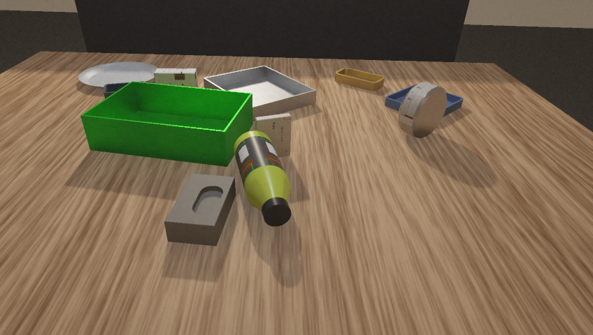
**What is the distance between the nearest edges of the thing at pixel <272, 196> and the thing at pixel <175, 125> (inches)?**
0.4

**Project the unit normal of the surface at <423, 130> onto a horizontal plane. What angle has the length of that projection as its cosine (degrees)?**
0

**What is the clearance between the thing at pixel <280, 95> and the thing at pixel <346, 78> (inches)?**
4.4

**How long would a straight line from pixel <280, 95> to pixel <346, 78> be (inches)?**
6.2

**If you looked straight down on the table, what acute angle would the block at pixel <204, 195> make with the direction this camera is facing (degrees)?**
4

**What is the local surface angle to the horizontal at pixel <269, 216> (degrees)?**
90

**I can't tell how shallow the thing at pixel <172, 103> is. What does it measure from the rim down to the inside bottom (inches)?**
2.1

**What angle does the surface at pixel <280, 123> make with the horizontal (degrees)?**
90

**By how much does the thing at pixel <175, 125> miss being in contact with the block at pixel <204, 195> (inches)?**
2.5

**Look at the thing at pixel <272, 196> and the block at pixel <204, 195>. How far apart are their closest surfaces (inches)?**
0.3

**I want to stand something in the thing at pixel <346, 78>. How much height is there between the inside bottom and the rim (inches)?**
0.5

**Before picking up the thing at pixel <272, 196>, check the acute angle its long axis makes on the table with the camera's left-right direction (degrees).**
75

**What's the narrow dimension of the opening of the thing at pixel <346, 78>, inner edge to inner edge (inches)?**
1.7

